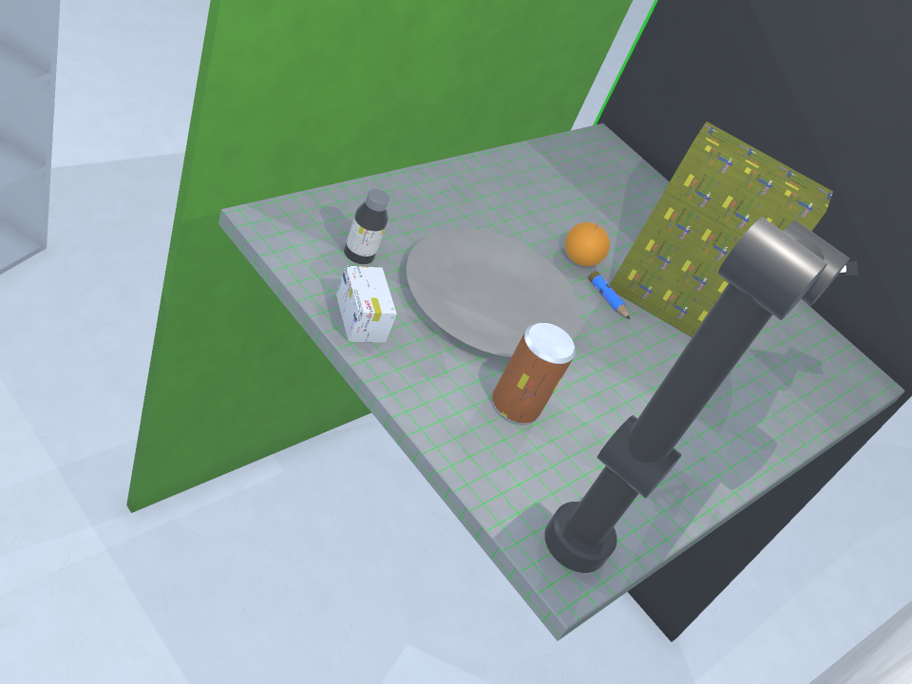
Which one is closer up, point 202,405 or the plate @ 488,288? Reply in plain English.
That would be the plate @ 488,288.
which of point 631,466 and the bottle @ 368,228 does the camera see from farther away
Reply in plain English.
The bottle @ 368,228 is the farther one.
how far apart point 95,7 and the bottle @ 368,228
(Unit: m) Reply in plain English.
2.20 m
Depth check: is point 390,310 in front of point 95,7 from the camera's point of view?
Yes.
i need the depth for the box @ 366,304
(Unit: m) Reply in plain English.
Roughly 1.23 m from the viewpoint.
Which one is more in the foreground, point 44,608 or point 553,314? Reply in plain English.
Point 553,314 is closest.
